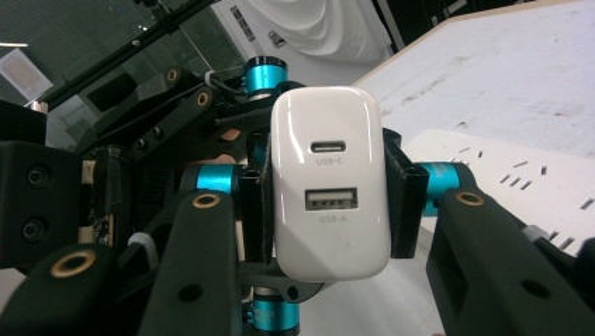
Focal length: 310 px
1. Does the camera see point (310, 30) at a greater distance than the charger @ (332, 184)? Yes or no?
yes
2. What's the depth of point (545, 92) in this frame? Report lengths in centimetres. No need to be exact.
27
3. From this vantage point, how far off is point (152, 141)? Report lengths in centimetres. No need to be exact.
13
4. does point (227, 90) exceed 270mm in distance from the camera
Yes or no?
no
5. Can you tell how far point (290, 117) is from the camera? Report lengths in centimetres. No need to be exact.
9
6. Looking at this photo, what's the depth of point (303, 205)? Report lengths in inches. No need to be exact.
3
